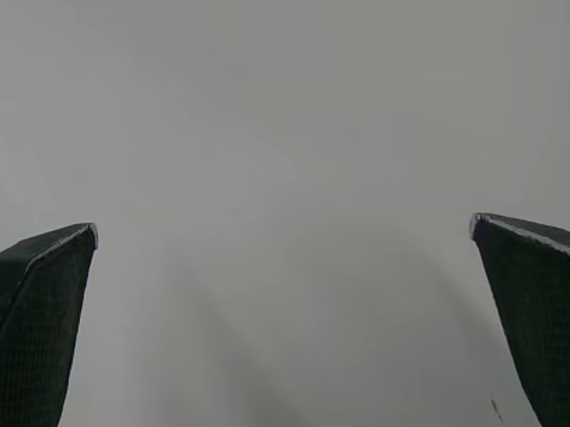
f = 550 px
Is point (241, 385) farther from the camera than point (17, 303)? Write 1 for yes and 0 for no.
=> 1
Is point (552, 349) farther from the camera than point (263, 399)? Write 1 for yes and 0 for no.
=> 0
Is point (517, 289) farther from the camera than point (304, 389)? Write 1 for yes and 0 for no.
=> 0
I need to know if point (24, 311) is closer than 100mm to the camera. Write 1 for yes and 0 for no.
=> 1
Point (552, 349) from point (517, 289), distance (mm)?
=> 12
